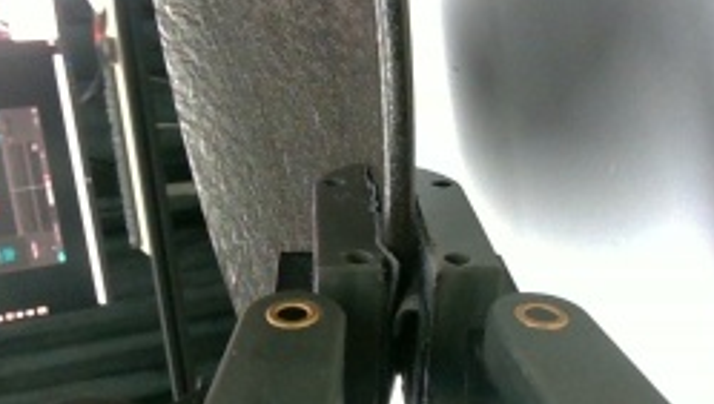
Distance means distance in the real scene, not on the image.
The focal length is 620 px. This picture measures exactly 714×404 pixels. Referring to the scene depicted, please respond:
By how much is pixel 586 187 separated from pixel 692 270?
0.043 metres

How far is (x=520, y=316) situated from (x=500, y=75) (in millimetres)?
166

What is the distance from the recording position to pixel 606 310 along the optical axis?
19.1 centimetres

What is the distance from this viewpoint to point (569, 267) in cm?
20.5

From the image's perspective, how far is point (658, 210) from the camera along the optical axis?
16.9 cm

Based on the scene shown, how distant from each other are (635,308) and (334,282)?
0.411ft

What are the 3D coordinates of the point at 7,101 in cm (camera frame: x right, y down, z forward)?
(-79.8, -22.8, 141.3)

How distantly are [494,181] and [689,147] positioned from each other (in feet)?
0.290

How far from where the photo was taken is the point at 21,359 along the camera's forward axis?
5.845ft

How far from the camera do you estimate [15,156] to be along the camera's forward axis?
142.2 cm

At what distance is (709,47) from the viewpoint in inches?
5.89

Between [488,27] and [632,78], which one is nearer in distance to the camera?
[632,78]

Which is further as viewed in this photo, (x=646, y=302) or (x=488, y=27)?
(x=488, y=27)

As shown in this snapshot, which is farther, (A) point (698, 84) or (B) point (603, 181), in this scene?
(B) point (603, 181)

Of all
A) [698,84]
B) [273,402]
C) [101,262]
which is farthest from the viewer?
[101,262]

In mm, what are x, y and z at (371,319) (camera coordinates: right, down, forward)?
(2, 17, 89)

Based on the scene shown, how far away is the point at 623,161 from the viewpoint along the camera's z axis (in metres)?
0.178

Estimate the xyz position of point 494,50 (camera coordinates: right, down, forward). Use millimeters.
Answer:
(50, -55, 231)

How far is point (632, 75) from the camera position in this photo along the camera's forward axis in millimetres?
172

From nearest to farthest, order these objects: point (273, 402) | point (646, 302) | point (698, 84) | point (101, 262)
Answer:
point (273, 402), point (698, 84), point (646, 302), point (101, 262)

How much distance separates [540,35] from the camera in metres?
0.206

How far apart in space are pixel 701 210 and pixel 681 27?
4.5 centimetres

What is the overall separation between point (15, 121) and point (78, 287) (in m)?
0.412
